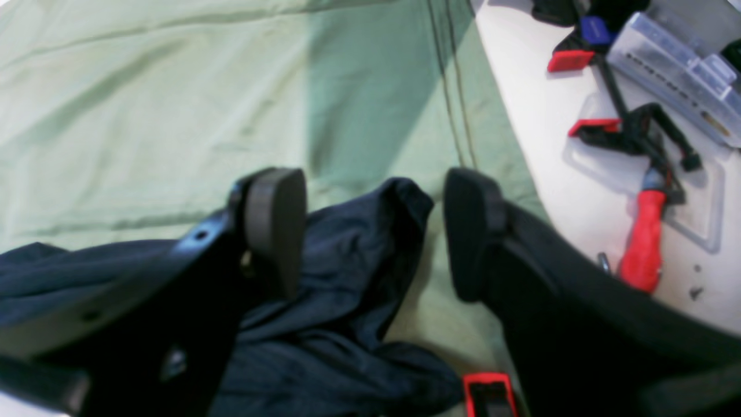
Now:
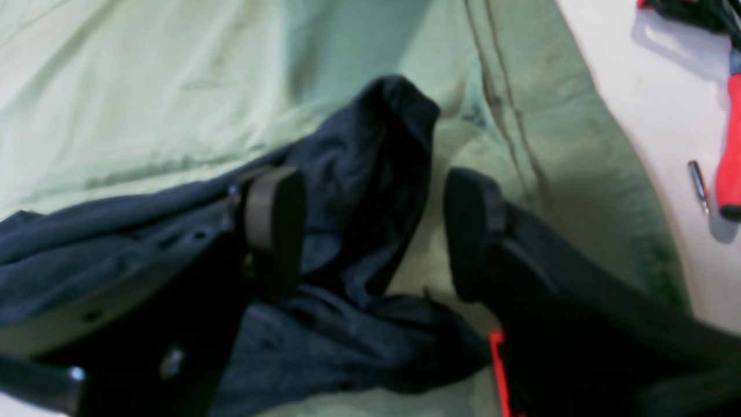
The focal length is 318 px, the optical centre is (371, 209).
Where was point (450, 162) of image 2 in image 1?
[435, 237]
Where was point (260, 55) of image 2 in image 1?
[285, 130]
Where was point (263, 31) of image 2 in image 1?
[288, 110]
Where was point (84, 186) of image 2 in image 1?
[113, 227]
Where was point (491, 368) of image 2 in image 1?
[463, 404]
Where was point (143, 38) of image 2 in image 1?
[177, 98]
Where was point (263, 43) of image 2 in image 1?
[288, 121]
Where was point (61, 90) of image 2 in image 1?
[88, 132]
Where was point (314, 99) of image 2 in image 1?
[329, 174]
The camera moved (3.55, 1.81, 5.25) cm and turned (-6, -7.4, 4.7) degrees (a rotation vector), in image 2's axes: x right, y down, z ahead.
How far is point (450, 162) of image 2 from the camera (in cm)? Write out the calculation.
Match in image 1: (435, 237)
Lens distortion: small
Without the rotation = (435, 237) rotated by (6, 7.4, -4.7) degrees = (480, 197)
Shift in y = 197 - 162 = 35 px
Pixels from centre = 197 - 209 = -12 px
Depth = (focal length × move down - pixels from centre × move ahead) / shift = (318 × 1.81 - (-12) × 5.25) / 35 = (575.58 - (-63)) / 35 = 638.58 / 35 = 18.2 cm
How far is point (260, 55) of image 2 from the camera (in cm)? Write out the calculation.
Match in image 1: (285, 130)
Lens distortion: small
Without the rotation = (285, 130) rotated by (6, 7.4, -4.7) degrees = (318, 102)
Shift in x = 318 - 260 = 58 px
Pixels from centre = 318 - 371 = -53 px
Depth = (focal length × move right - pixels from centre × move ahead) / shift = (318 × 3.55 - (-53) × 5.25) / 58 = (1128.9 - (-278.25)) / 58 = 1407.15 / 58 = 24.3 cm
